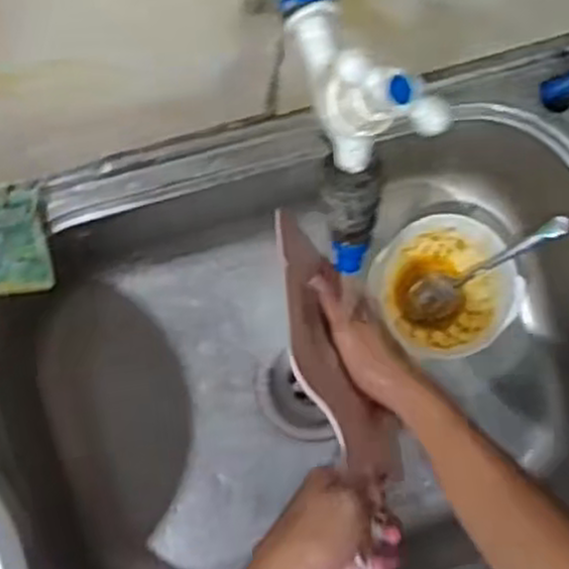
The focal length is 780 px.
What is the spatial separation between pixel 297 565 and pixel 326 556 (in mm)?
17

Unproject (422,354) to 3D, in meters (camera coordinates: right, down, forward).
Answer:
(0.133, 0.068, 0.740)

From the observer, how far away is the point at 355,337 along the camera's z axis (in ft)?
1.851

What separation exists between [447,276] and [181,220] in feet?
0.860

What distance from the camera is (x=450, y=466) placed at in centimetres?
50.3

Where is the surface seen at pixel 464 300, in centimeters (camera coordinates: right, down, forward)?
(18.0, 1.6, 76.7)

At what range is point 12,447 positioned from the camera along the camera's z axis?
589 mm

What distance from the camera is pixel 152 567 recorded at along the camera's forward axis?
692mm

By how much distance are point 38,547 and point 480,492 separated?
326 millimetres

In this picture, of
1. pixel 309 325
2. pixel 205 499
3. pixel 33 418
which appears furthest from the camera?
pixel 205 499

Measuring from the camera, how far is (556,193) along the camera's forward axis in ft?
2.315

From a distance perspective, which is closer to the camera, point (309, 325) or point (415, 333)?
point (309, 325)

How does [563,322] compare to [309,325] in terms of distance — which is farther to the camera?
[563,322]

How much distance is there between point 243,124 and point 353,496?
30.2cm

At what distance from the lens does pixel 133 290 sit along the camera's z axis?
0.728 metres

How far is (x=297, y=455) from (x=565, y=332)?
0.288 metres

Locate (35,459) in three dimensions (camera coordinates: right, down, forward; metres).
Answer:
(-0.198, 0.140, 0.624)

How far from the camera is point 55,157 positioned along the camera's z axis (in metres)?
0.595

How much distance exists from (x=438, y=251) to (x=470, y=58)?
0.217 metres

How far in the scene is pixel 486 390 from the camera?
0.775 metres

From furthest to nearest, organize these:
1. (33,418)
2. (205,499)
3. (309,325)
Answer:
(205,499) > (33,418) > (309,325)

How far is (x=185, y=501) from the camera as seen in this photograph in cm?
72.7

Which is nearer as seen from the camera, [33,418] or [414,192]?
[33,418]
